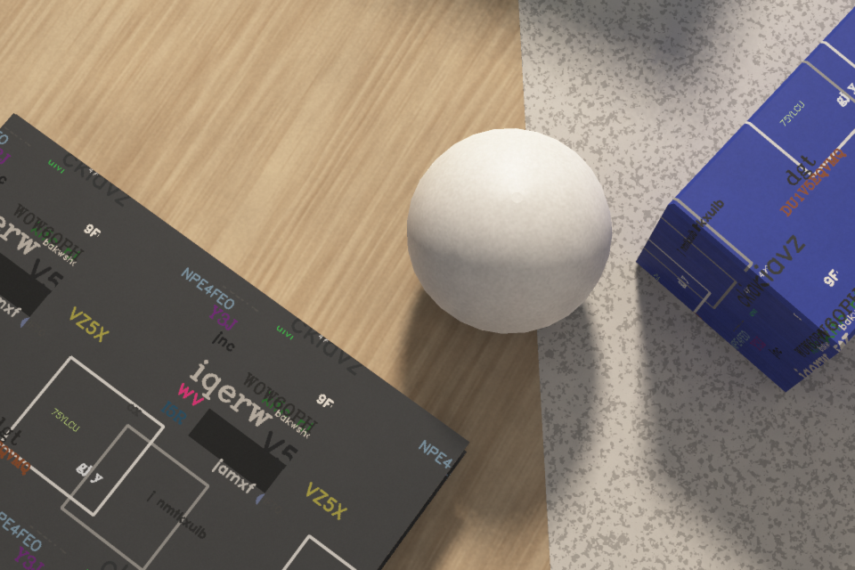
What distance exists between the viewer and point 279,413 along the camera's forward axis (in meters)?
0.292

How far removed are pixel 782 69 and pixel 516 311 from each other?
0.324ft

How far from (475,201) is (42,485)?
0.105 metres

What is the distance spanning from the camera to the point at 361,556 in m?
0.285

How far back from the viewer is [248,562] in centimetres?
28.4

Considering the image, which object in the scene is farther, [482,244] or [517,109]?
[517,109]

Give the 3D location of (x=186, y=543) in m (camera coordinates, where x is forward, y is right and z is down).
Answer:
(0.285, -0.049, 0.052)

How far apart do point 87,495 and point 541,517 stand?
0.095 meters

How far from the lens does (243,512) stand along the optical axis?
287 mm

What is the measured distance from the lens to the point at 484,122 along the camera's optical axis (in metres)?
0.325

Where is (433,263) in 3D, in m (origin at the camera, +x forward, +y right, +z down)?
(0.283, 0.001, -0.004)

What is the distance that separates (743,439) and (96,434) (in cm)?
13.7

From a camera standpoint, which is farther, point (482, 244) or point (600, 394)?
point (600, 394)

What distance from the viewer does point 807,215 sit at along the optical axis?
0.911ft

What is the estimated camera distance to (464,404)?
0.307 metres

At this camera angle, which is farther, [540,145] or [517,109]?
[517,109]

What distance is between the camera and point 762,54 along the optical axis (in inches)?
13.04

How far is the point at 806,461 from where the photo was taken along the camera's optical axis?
1.001ft

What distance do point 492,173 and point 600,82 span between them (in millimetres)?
63

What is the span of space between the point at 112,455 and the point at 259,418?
31mm

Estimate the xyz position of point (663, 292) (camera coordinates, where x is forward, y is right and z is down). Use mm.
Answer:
(315, 53, 2)
